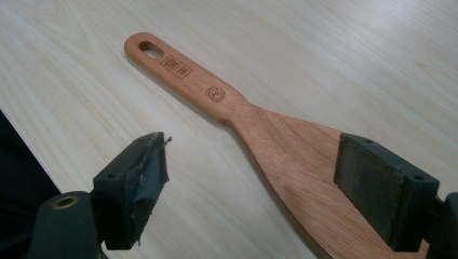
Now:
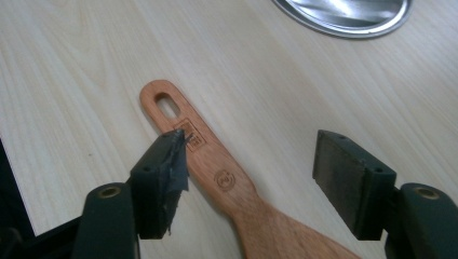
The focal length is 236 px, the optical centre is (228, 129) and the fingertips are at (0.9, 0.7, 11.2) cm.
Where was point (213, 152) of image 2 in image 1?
[199, 75]
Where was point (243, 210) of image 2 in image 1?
[237, 113]
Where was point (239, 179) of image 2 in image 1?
[227, 91]
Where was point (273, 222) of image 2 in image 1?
[266, 119]
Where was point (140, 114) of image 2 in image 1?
[128, 64]
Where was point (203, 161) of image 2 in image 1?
[193, 83]
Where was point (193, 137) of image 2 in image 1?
[179, 69]
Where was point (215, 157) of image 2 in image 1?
[202, 78]
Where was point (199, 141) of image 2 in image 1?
[185, 70]
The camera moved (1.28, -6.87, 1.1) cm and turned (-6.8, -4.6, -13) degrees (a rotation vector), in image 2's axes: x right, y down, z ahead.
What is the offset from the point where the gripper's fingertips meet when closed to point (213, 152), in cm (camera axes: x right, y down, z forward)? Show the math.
Match in image 1: (199, 75)
Lens distortion: small
Corrected for the turn = (199, 75) rotated by (6.8, 4.6, 13) degrees = (234, 42)
Shift in y = 42 - 152 = -110 px
Pixels from centre = 42 - 129 = -87 px
Depth = (focal length × move down - pixels from centre × move ahead) / shift = (236 × (-6.87) - (-87) × 1.1) / (-110) = (-1621.32 - (-95.7)) / (-110) = -1525.62 / (-110) = 13.9 cm
Right of the camera = (x - centre x) × depth / focal length = (213 - 228) × 13.9 / 236 = -0.9 cm
Down from the camera = (y - centre y) × depth / focal length = (152 - 129) × 13.9 / 236 = 1.4 cm
From the fingertips = (right, down, depth) - fingertips = (-0.9, 1.4, 13.9) - (0.9, 0.7, 11.2) = (-1.8, 0.7, 2.7) cm
Would closing now pinch that exact spot? no
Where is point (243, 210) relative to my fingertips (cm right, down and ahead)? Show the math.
Match in image 1: (237, 113)
Lens distortion: small
Corrected for the turn = (237, 113) rotated by (6.8, 4.6, 13) degrees = (263, 89)
Shift in y = 89 - 210 = -121 px
Pixels from centre = 89 - 129 = -40 px
Depth = (focal length × move down - pixels from centre × move ahead) / shift = (236 × (-6.87) - (-40) × 1.1) / (-121) = (-1621.32 - (-44)) / (-121) = -1577.32 / (-121) = 13.0 cm
Right of the camera = (x - centre x) × depth / focal length = (243 - 228) × 13.0 / 236 = 0.8 cm
Down from the camera = (y - centre y) × depth / focal length = (210 - 129) × 13.0 / 236 = 4.5 cm
From the fingertips = (right, down, depth) - fingertips = (0.8, 4.5, 13.0) - (0.9, 0.7, 11.2) = (-0.1, 3.8, 1.8) cm
Would closing now pinch that exact spot? no
